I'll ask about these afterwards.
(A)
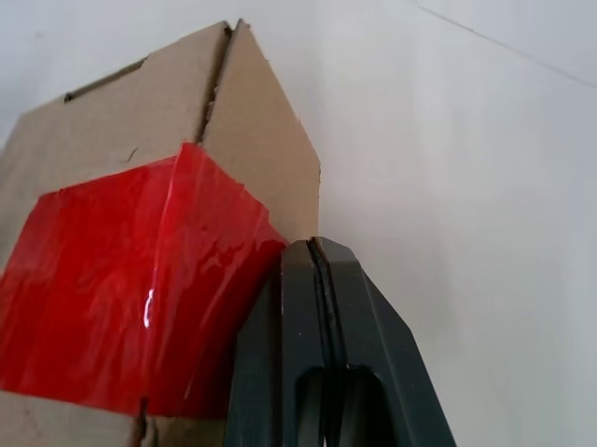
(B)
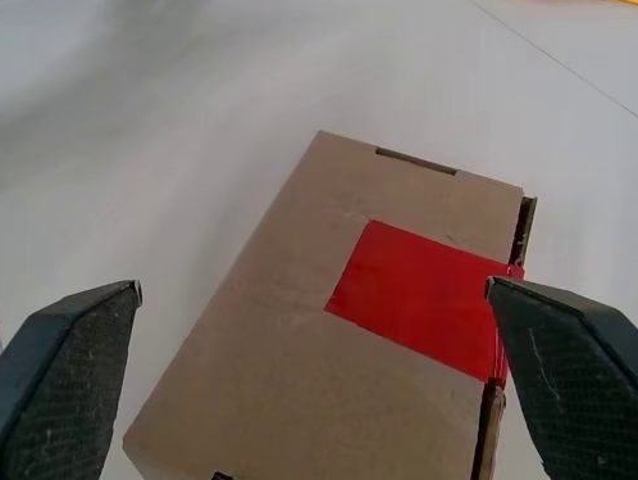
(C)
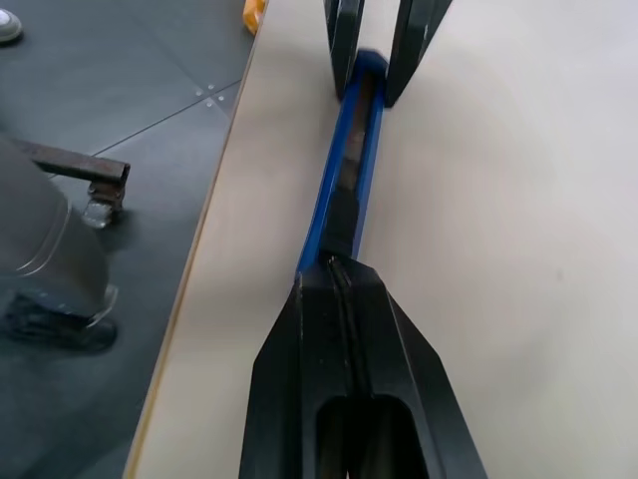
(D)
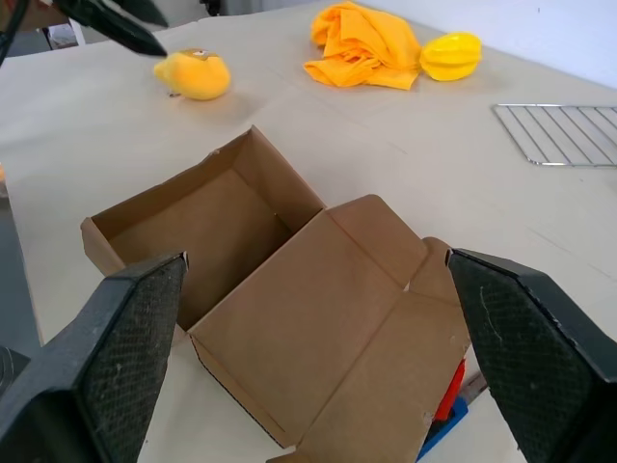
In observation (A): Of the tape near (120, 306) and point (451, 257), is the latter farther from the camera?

Yes.

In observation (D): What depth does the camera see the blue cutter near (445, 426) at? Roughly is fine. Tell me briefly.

About 217 millimetres from the camera.

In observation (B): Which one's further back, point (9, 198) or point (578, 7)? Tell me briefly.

Point (578, 7) is further.

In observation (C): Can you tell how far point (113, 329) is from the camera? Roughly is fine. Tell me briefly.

It's 758 millimetres away.

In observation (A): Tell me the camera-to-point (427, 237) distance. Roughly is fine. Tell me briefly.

About 154 millimetres.

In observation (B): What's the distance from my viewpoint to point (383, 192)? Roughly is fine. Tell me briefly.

Roughly 193 millimetres.

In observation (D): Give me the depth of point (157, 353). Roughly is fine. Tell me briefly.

The depth is 81 millimetres.

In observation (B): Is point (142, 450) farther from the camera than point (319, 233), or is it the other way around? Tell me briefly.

I think point (319, 233).

